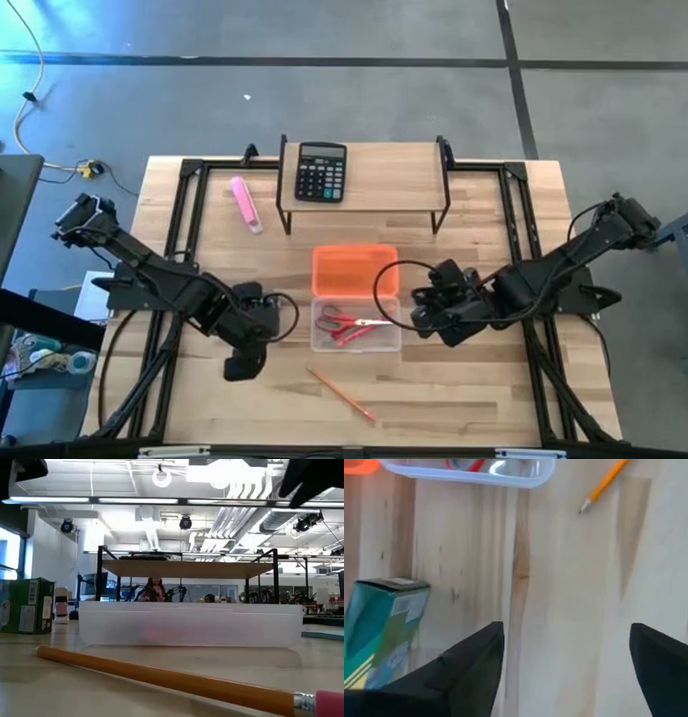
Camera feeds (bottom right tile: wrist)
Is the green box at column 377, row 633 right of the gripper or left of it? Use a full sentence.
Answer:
In this image, the green box at column 377, row 633 sits on the gripper's left.
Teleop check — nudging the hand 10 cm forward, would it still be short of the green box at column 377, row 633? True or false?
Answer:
False
